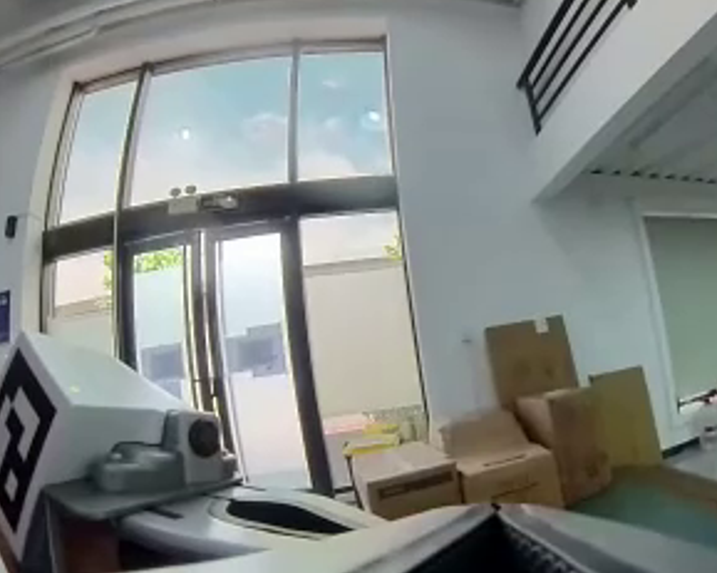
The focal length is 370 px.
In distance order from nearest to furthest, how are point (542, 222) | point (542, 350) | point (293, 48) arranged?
point (542, 350) < point (542, 222) < point (293, 48)

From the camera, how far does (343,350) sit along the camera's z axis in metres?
2.878

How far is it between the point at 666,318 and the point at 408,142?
2.771 metres

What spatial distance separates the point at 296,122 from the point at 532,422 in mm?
3016

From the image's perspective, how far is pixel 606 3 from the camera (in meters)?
1.725

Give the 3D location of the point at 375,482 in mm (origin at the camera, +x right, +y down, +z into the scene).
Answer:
(36, 857, 1569)

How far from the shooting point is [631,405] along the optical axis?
2.277 meters

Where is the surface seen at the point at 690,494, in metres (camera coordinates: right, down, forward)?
(1.861, 1.265, 1.416)

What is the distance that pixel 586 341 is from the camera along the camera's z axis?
256.5 centimetres

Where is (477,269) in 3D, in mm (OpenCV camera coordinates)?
(884, -140, 2755)

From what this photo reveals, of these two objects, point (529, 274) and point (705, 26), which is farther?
point (529, 274)

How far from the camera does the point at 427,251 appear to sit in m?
2.805

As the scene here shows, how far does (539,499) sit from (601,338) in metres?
1.614

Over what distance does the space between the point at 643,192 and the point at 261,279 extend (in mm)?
3459

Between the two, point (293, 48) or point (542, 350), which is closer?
point (542, 350)

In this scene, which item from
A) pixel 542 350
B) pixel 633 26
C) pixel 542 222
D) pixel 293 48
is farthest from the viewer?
pixel 293 48

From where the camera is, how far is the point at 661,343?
2482mm

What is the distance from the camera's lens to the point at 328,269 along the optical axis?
3012mm

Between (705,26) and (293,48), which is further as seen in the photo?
(293,48)

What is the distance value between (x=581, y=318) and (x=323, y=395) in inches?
83.00

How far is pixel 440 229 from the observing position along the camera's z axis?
9.300 ft

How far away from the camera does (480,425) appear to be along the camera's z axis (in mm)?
2089

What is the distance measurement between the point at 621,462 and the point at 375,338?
2.106 meters
